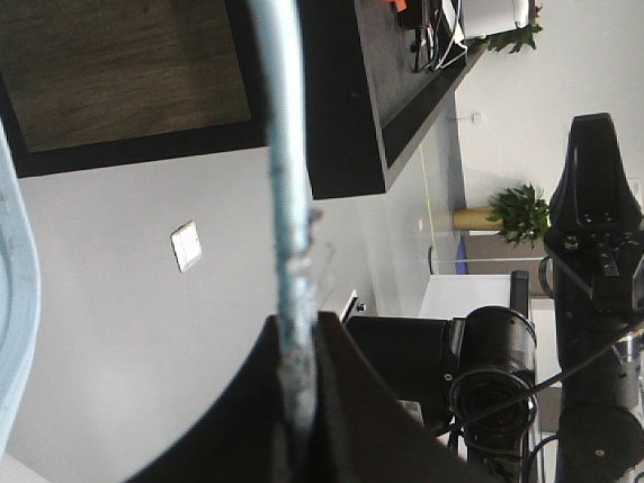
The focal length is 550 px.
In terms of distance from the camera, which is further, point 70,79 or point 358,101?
point 70,79

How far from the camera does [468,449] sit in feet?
1.469

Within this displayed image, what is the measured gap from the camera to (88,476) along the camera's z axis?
130.1cm

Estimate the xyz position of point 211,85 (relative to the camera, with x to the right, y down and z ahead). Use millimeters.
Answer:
(-160, -226, 787)

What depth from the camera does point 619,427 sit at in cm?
38.4

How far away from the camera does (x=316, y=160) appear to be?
0.724m

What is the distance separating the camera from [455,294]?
10.955 feet

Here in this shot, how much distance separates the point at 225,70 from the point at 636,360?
0.608m

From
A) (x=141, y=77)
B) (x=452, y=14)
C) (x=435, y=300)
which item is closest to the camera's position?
(x=141, y=77)

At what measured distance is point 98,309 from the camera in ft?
4.396

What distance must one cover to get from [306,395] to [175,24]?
2.480 ft

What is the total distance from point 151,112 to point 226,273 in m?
1.134

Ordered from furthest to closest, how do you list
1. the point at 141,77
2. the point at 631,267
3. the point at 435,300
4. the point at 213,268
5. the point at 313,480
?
the point at 435,300 → the point at 213,268 → the point at 141,77 → the point at 631,267 → the point at 313,480

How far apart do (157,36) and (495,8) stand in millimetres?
1635

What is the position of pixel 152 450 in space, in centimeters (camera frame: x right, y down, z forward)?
(-45.8, 56.4, 152.3)

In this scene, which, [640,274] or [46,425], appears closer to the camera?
[640,274]

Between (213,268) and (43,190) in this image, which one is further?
(213,268)

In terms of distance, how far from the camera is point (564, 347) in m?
0.391

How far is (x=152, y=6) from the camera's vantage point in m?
0.766

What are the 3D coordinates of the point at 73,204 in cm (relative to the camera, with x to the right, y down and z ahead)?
(-57.5, -8.6, 126.9)

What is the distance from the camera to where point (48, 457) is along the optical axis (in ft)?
3.924

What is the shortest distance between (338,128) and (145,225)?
961 mm

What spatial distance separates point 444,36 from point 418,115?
0.624 m
